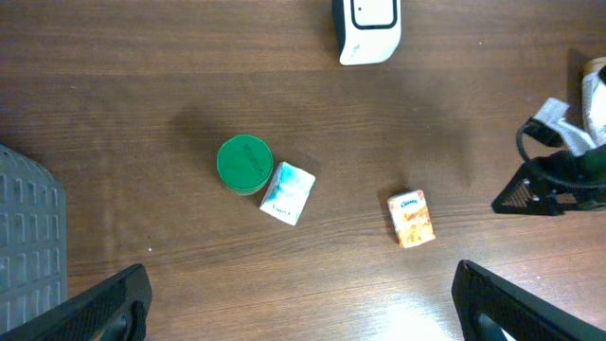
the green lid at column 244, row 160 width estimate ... 6.6 cm
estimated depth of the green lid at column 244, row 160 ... 36.3 cm
